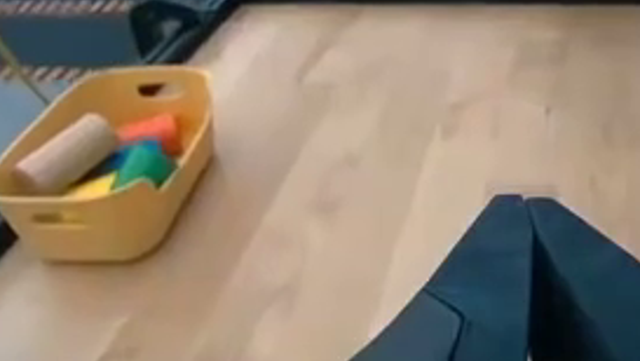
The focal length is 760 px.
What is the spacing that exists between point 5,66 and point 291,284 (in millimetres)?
2625

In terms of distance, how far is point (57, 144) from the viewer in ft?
1.682

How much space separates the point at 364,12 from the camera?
29.48 inches

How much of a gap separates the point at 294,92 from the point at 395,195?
0.570ft

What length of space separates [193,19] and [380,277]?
1.294ft

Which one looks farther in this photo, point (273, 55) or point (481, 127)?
point (273, 55)

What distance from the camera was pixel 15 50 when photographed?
2.897 m

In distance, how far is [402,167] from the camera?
1.746 ft

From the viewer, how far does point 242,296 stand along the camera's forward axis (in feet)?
1.500

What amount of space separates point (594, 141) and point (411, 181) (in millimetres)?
133

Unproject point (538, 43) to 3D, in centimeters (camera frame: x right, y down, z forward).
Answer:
(19.2, -12.0, 64.3)

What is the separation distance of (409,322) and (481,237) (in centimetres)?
2.3

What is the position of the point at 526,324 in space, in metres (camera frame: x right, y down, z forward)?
(0.019, 0.013, 0.069)

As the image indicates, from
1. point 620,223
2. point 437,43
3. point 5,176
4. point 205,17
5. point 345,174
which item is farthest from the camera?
point 205,17

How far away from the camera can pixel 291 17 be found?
30.29 inches

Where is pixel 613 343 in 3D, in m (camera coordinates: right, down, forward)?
(0.025, 0.014, 0.064)

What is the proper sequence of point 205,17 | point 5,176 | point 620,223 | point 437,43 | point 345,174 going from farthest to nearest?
point 205,17, point 437,43, point 345,174, point 5,176, point 620,223

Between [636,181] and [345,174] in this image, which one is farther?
[345,174]

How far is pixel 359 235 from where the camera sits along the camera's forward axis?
0.482 meters

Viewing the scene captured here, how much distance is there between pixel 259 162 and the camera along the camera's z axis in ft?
1.856

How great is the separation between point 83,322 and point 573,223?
0.413 m

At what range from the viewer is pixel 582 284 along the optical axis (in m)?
0.075

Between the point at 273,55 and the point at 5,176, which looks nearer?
the point at 5,176
